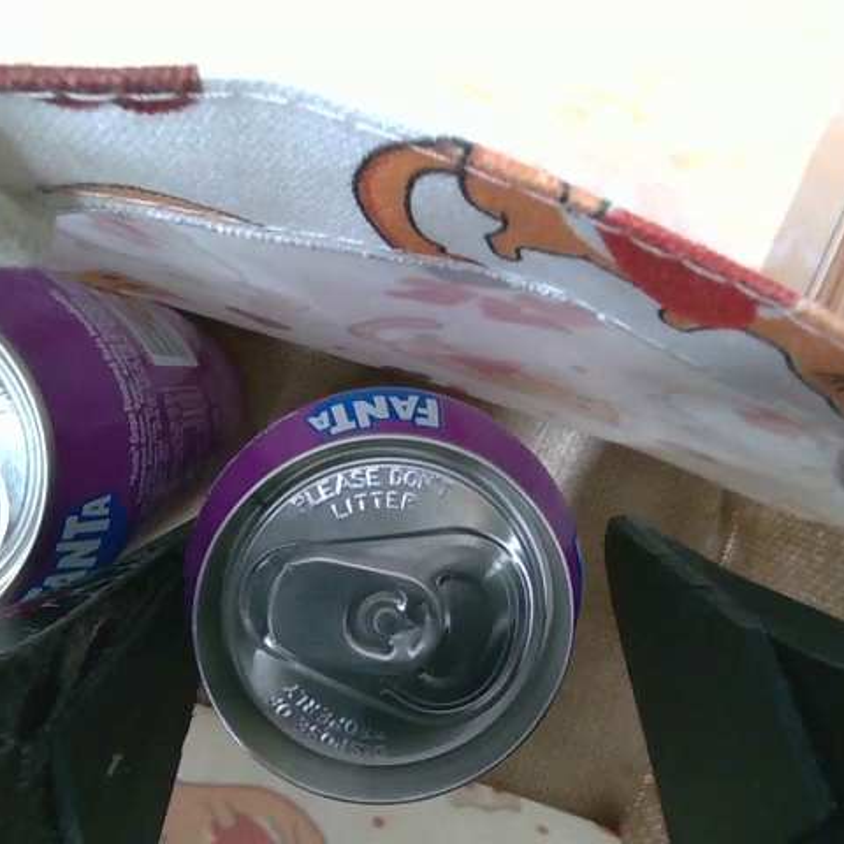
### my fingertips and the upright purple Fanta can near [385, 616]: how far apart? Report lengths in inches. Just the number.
2.1

